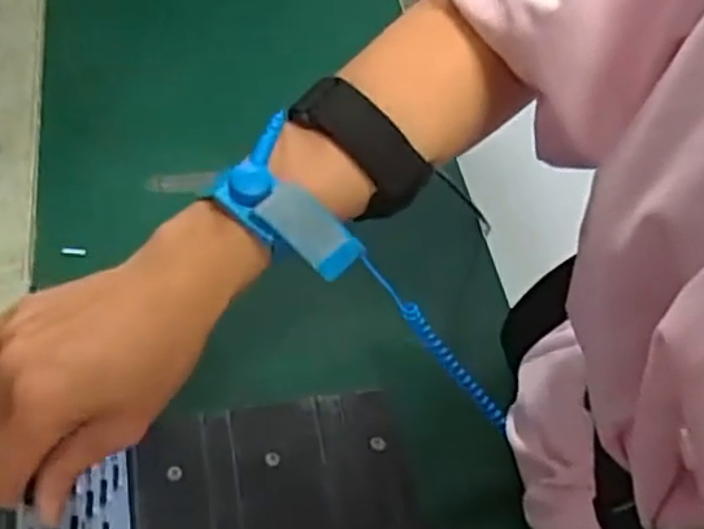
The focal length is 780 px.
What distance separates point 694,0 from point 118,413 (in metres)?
0.23

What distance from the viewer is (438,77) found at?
1.092 feet

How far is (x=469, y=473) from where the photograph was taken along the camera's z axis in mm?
442

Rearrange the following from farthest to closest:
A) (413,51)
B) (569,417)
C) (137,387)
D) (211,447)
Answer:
(211,447) > (569,417) > (413,51) > (137,387)

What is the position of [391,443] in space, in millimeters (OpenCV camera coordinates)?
(19, 96, 445)

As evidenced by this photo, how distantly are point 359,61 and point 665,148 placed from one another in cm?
14.8

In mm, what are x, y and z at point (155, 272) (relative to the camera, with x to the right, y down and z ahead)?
(-77, 3, 298)

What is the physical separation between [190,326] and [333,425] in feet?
0.57

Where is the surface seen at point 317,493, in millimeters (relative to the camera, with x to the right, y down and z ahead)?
(-20, 118, 427)

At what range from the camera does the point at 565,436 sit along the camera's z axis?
0.37 m

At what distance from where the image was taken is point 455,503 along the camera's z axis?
435mm

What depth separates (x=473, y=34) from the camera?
0.32 m

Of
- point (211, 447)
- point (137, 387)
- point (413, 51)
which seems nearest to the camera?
point (137, 387)

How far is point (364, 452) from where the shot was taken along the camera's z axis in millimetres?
441

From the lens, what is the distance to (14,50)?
586 millimetres

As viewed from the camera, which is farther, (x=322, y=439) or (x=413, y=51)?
(x=322, y=439)

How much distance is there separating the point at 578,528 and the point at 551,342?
9.0 centimetres

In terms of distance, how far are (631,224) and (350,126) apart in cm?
11.6

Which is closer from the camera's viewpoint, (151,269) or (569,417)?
(151,269)

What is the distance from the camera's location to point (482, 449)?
448 millimetres

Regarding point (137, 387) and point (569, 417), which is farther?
point (569, 417)

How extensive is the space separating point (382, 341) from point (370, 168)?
169mm

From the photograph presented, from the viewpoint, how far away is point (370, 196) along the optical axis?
1.063 ft
